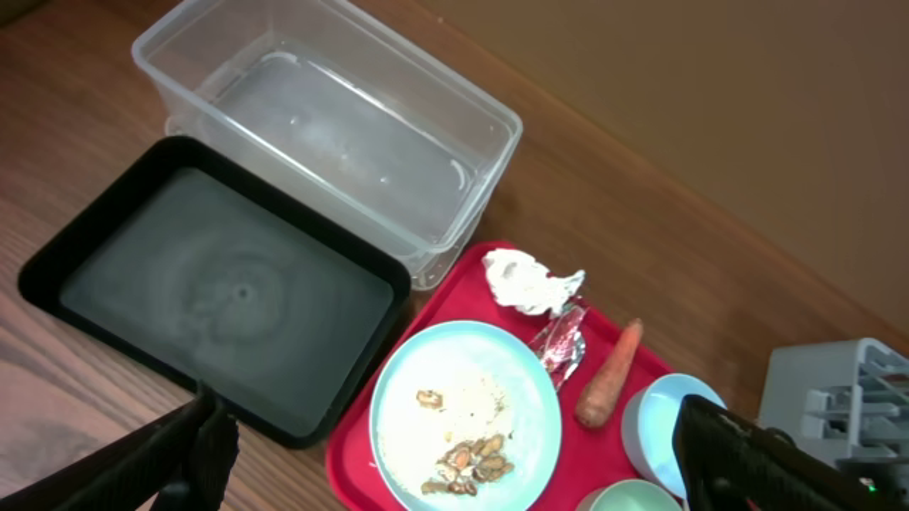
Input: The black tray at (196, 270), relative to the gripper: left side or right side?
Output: For the black tray at (196, 270), it's left.
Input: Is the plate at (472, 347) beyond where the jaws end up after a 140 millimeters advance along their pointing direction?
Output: yes
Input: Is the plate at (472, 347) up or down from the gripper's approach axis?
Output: In the tool frame, pointing straight at the plate at (472, 347) requires the gripper to move down.
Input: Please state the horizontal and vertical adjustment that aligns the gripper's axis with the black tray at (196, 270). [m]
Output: To center the black tray at (196, 270) on the tool axis, the gripper moves 0.240 meters left and 0.127 meters down.
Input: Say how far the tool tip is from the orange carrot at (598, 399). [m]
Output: 0.401 meters away.
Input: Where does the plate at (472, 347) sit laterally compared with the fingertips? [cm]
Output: From here, 1.6 centimeters right.
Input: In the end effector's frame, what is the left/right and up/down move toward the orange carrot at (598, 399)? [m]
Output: To center the orange carrot at (598, 399) on the tool axis, the gripper moves 0.141 meters right and 0.255 meters down.
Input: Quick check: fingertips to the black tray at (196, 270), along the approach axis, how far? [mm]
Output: Something like 305 millimeters.
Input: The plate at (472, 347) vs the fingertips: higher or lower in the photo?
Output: The plate at (472, 347) is higher in the photo.
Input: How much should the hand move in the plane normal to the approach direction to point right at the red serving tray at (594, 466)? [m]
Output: Move the gripper 0.140 meters right and 0.323 meters down.
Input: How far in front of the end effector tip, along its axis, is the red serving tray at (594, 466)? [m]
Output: Something like 0.253 meters.
